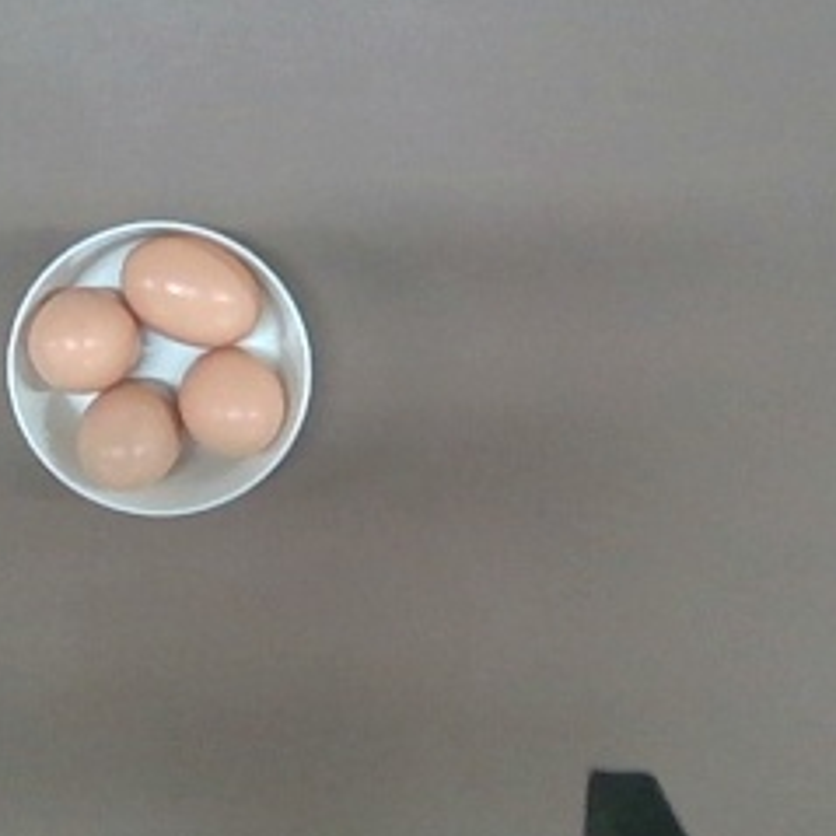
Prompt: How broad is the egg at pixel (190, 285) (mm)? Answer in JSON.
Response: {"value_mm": 54}

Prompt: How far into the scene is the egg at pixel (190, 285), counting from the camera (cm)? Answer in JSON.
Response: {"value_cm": 53}

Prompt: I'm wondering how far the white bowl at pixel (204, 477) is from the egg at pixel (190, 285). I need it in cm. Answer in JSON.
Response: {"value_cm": 8}

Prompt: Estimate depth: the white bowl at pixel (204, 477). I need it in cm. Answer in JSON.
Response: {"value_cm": 56}

